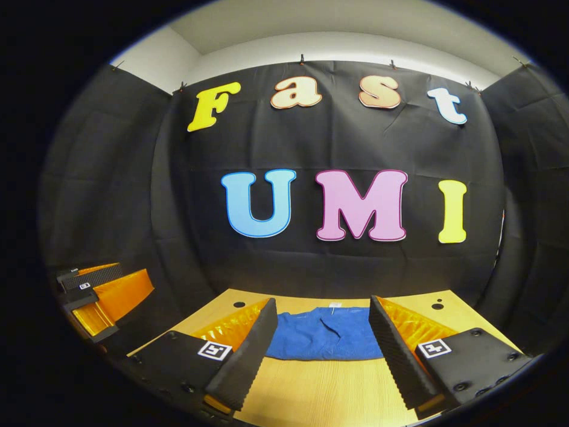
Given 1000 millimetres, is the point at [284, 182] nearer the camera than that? Yes
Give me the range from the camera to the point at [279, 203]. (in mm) 776 millimetres
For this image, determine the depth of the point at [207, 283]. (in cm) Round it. 94 centimetres
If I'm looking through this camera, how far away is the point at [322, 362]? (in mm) 344 millimetres
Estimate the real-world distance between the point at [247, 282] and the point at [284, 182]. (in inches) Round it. 22 inches
